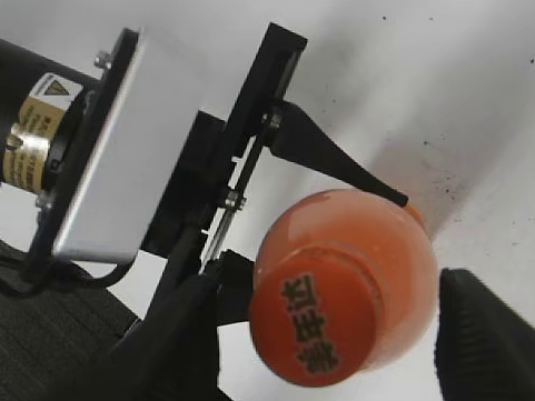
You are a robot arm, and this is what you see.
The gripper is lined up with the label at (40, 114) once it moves 11.0 cm to the left and 1.5 cm up.
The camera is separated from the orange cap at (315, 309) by 12.1 cm.
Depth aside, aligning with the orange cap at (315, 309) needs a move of 0.3 cm to the left and 0.1 cm up.
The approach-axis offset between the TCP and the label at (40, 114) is 11.2 cm.
